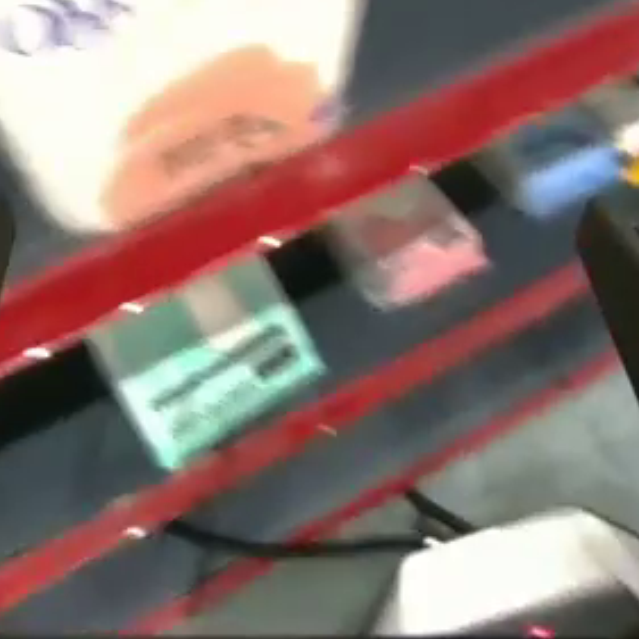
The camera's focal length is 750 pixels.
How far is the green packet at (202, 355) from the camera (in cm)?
66.5
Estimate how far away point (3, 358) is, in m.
0.33
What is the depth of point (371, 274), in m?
0.74
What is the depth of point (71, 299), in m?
0.33
